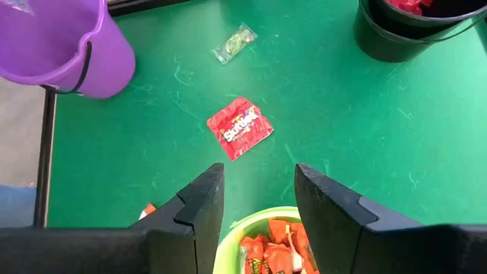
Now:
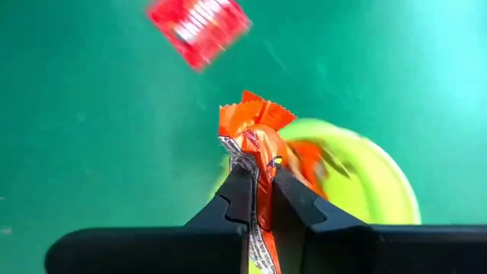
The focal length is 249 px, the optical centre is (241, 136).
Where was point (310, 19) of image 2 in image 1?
[319, 130]
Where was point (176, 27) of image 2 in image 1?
[224, 132]
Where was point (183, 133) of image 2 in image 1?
hidden
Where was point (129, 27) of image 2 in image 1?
[194, 129]
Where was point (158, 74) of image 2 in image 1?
[207, 160]
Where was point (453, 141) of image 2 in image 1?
hidden
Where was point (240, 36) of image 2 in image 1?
[263, 138]
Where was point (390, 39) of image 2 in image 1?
[387, 148]
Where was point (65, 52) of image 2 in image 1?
[153, 142]
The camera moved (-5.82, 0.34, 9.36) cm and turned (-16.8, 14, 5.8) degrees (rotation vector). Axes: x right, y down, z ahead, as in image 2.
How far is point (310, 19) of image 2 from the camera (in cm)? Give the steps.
Same point in image 1: (319, 130)
Lens distortion: small
Corrected for the turn = (319, 130) rotated by (16.8, -14, -5.8) degrees = (253, 51)
Disparity in x = 253 - 310 = -57 px
Pixels from centre = 253 - 241 = 12 px
Depth = (focal length * move right - pixels from centre * move ahead) / disparity = (249 * (-5.82) - 12 * 9.36) / (-57) = (-1449.18 - 112.32) / (-57) = -1561.5 / (-57) = 27.4 cm
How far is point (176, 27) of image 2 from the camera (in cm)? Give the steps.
Same point in image 1: (224, 132)
Lens distortion: small
Corrected for the turn = (224, 132) rotated by (16.8, -14, -5.8) degrees = (153, 59)
Disparity in y = 59 - 27 = 32 px
Pixels from centre = 59 - 136 = -77 px
Depth = (focal length * move down - pixels from centre * move ahead) / disparity = (249 * 0.34 - (-77) * 9.36) / 32 = (84.66 - (-720.72)) / 32 = 805.38 / 32 = 25.2 cm
